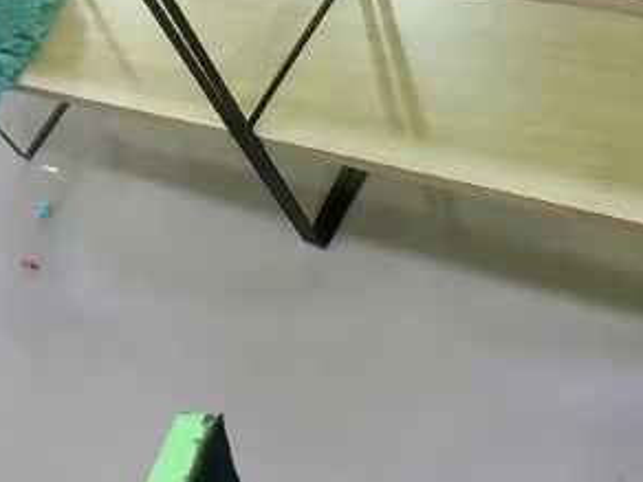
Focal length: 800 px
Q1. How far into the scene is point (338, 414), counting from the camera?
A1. 0.615 m

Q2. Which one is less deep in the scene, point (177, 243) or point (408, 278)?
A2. point (408, 278)

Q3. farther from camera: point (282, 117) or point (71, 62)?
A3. point (71, 62)

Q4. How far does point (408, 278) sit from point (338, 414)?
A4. 0.127 m

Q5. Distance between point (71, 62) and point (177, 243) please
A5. 0.196 m

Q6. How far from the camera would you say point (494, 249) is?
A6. 0.640 m

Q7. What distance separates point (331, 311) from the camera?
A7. 0.663 m

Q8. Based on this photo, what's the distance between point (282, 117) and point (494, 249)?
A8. 0.207 m

